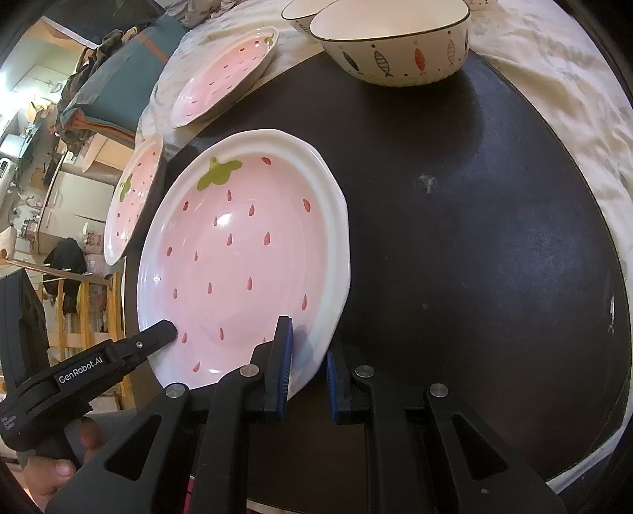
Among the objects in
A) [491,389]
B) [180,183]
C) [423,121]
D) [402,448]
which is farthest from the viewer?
[180,183]

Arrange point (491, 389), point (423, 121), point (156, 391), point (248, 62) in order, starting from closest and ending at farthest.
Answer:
point (491, 389), point (423, 121), point (156, 391), point (248, 62)

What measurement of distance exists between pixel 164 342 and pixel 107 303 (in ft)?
4.973

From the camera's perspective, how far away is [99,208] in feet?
5.842

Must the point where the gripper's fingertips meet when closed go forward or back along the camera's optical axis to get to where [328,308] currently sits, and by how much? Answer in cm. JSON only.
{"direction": "back", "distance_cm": 3.1}

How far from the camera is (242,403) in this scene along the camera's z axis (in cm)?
6.1

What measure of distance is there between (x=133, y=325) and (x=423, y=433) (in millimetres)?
329

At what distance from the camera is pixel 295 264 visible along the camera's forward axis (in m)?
0.138

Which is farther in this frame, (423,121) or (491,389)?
(423,121)

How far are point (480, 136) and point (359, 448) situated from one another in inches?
7.61

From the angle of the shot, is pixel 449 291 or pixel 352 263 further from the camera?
pixel 352 263

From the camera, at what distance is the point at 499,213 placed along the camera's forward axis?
9.4 cm

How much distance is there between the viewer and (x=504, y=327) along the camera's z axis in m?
0.085

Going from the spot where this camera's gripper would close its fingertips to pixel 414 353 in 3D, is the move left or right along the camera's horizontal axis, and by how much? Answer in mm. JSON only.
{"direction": "right", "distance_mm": 52}

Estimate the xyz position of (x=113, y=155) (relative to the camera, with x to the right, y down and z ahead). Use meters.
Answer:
(-0.729, -0.406, 0.644)

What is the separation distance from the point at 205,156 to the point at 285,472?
0.246m

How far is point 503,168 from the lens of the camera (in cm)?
9.4

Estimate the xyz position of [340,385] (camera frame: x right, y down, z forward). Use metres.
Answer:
(0.011, 0.039, 0.071)

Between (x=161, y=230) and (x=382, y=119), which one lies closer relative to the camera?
(x=382, y=119)

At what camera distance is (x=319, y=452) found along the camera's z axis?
0.385 ft

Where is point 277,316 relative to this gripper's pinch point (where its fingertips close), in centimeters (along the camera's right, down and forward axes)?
(-1.8, -0.5, 1.1)

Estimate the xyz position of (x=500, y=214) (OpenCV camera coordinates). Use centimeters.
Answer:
(9.8, -2.4, 9.3)

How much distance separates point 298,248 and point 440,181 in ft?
0.290

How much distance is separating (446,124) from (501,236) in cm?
7.5

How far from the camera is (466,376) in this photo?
0.090 m

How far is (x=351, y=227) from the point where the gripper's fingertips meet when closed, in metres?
0.061

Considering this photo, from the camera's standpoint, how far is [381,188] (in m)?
0.129
